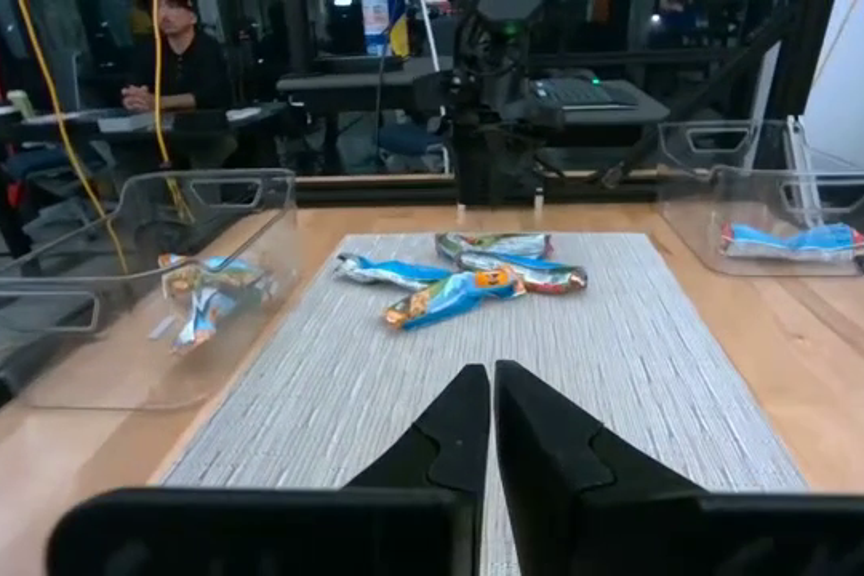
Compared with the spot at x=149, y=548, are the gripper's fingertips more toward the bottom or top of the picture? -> top
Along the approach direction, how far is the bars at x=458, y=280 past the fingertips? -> approx. 334 mm
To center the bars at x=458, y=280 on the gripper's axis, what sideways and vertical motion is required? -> right: 1 mm, then down: 90 mm
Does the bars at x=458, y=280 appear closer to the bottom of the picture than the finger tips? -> no
